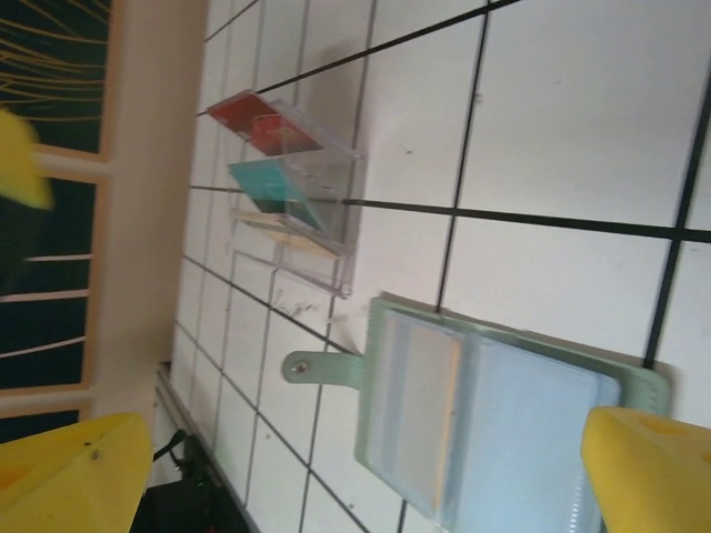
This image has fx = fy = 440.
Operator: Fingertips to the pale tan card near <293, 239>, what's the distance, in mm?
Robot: 212 millimeters.
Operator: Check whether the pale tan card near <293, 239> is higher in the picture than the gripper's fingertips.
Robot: Yes.
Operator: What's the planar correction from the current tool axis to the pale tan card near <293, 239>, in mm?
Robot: 44 millimeters to the left; 39 millimeters down.
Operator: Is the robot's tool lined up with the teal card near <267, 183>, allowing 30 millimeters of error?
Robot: No.
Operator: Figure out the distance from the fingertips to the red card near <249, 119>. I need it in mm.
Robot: 245 millimeters.
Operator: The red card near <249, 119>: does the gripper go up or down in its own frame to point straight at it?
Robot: Up.
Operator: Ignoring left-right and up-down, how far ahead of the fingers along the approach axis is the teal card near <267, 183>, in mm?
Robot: 211 millimeters.
